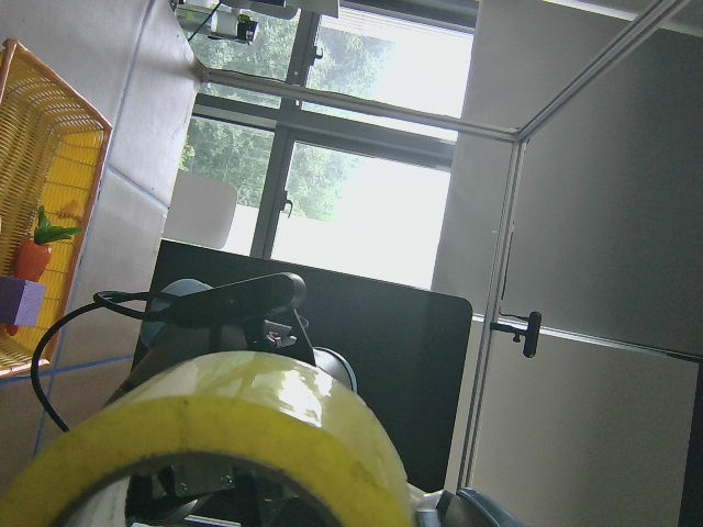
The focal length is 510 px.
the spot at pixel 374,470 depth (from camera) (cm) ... 10.9
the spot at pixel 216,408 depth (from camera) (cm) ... 10.9
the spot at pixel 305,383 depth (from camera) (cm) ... 12.7
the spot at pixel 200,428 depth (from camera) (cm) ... 10.8
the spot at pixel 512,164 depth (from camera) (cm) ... 144.3
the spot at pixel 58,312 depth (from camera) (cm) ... 79.8
